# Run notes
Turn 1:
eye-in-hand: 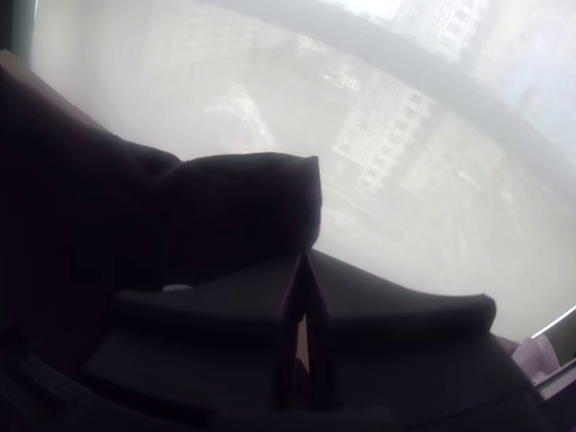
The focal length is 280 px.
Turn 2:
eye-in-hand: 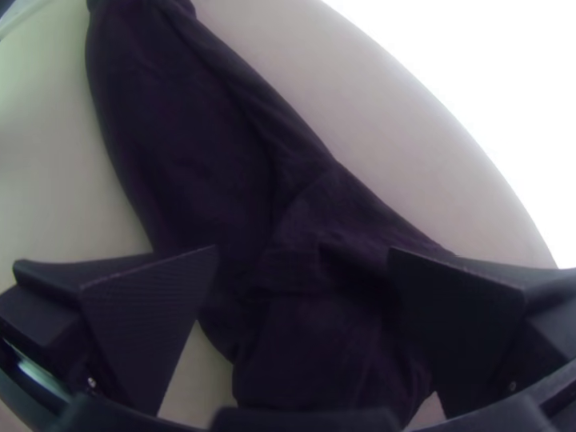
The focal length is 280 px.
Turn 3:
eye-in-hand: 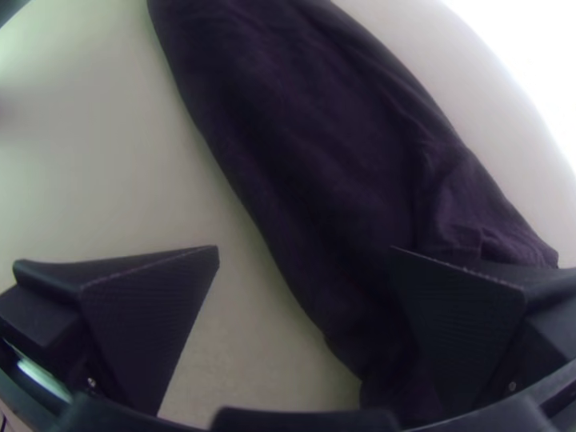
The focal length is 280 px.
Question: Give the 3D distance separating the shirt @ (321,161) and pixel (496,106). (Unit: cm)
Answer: Approximately 20.5 cm.

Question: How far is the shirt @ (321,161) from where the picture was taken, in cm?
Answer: Somewhere near 16.2 cm.

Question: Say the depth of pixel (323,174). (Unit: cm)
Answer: Its depth is about 16.0 cm.

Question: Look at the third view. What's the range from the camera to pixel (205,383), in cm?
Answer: It's 14.6 cm away.

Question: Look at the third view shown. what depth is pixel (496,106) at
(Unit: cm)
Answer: Depth: 20.0 cm.

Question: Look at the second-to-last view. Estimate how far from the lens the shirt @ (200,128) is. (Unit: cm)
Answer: Maybe 21.5 cm.

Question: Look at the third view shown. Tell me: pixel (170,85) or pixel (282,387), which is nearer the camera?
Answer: Pixel (282,387), it seems.

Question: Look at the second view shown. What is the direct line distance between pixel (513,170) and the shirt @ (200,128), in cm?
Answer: Looks like 37.4 cm.

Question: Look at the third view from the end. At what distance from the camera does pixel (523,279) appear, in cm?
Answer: I'd say 37.4 cm.

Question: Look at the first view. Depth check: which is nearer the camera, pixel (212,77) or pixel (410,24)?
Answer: pixel (410,24)

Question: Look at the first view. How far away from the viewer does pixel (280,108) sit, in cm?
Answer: Roughly 40.2 cm from the viewpoint.

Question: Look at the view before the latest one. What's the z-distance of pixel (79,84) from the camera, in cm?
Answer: 22.9 cm, roughly.

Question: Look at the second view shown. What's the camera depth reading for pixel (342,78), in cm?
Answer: About 26.9 cm.

